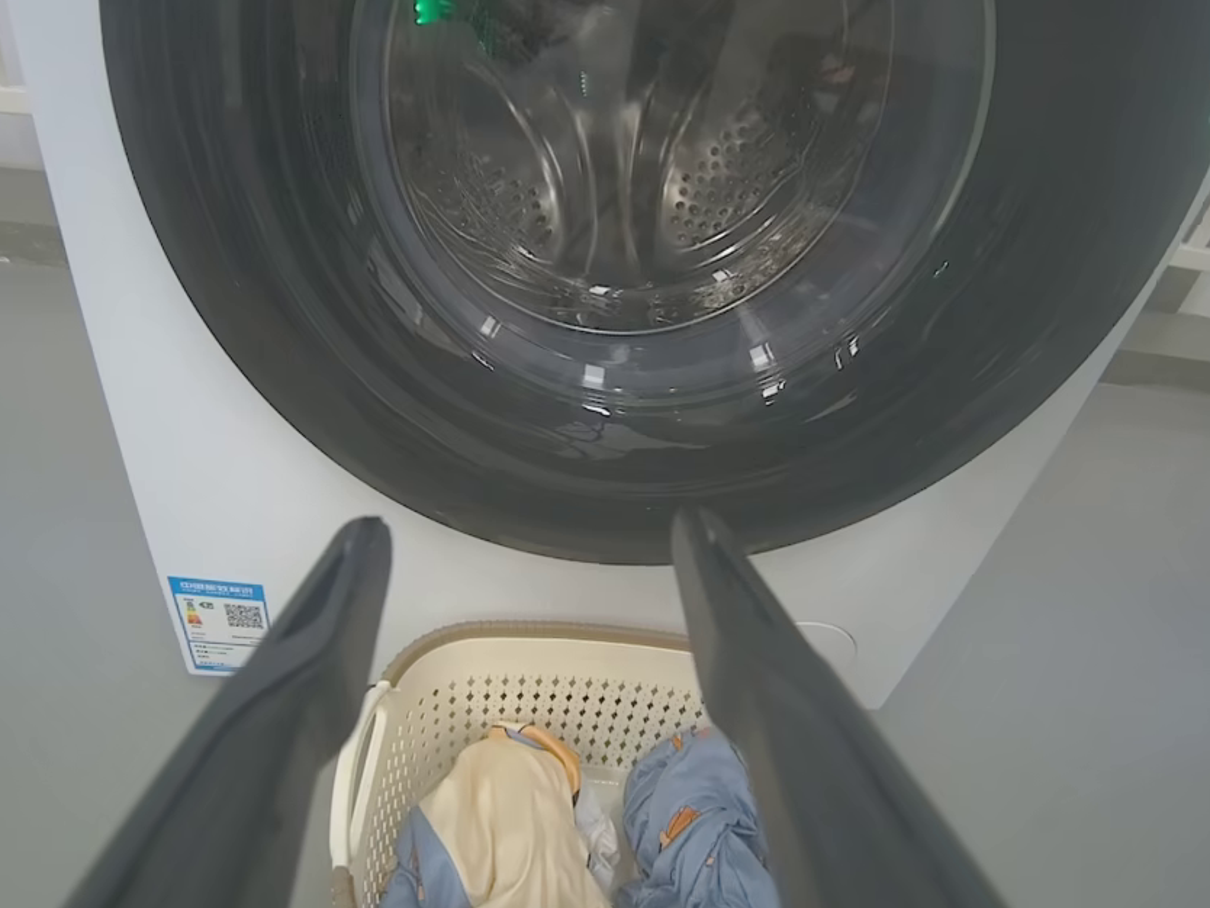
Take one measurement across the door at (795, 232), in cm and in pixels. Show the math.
True span ≈ 45.3 cm
Edge pixels: (157, 232), (1173, 232)
Span in the image = 1173 - 157 = 1016 px
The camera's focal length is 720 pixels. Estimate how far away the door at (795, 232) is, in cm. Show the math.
Depth = focal length × true span / span in the image = 720 × 45.3 / 1016 = 32.1 cm
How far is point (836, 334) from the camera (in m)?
0.39
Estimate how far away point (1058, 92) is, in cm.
29.6
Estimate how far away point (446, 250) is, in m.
0.39
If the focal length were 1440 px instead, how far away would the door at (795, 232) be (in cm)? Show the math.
Depth = focal length × true span / span in the image = 1440 × 45.3 / 1016 = 64.2 cm
